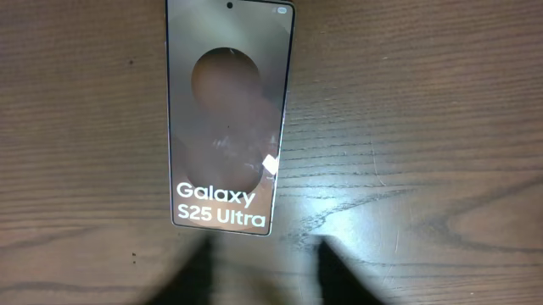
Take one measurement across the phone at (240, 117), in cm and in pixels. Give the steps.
Physical size: about 7.6 cm
Edges: (168, 117), (283, 117)
Size in pixels = 283 - 168 = 115 px
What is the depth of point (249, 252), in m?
0.229
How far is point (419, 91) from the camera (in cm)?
18.2
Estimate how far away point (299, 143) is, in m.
0.196
